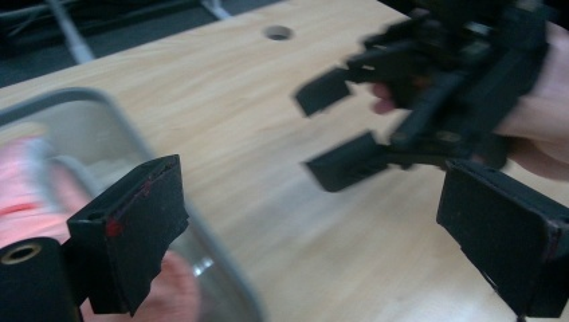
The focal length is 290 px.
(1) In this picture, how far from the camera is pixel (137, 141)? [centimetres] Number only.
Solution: 21.9
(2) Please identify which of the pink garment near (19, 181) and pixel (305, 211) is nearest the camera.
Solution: pink garment near (19, 181)
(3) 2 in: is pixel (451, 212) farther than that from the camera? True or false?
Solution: True
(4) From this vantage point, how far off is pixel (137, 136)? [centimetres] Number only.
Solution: 21.9
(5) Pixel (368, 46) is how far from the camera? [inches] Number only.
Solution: 8.3
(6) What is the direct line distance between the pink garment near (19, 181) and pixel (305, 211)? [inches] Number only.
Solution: 8.4
